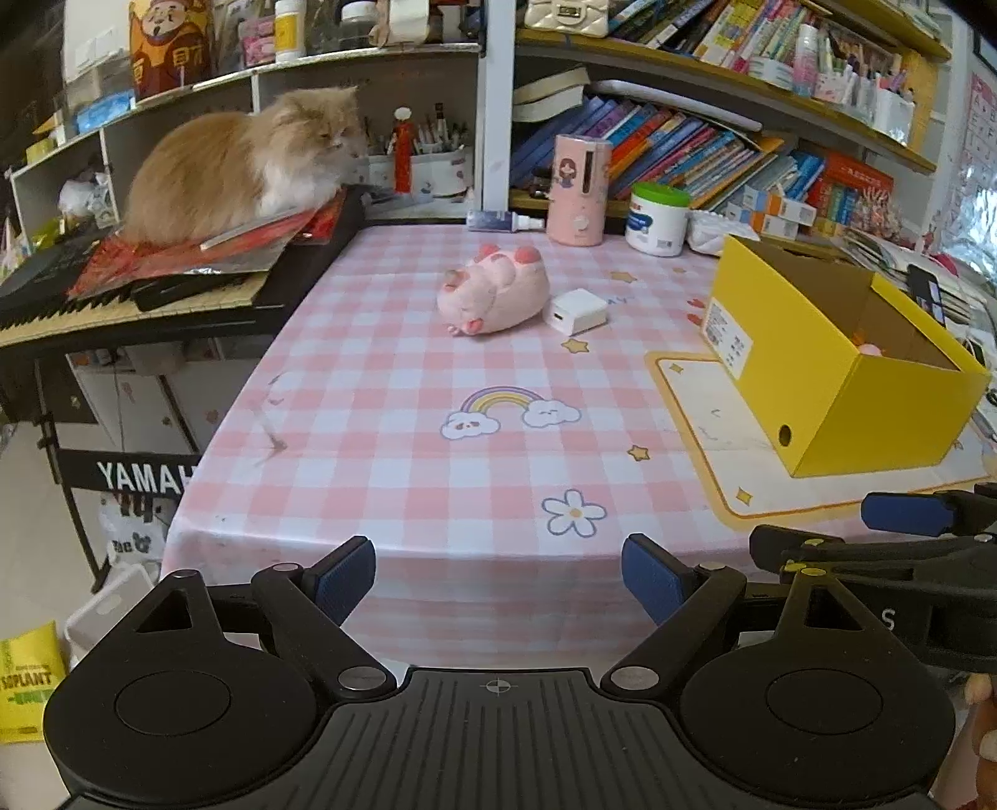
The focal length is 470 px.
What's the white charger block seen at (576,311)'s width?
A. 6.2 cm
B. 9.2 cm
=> A
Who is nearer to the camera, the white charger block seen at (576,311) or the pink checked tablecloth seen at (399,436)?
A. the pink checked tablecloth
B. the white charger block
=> A
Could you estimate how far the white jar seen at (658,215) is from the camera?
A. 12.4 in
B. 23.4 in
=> B
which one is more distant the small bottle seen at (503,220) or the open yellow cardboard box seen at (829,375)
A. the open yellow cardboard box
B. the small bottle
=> B
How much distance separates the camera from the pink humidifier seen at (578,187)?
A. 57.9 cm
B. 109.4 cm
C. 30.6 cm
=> A
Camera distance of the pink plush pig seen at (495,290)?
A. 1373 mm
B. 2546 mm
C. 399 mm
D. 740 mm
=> C
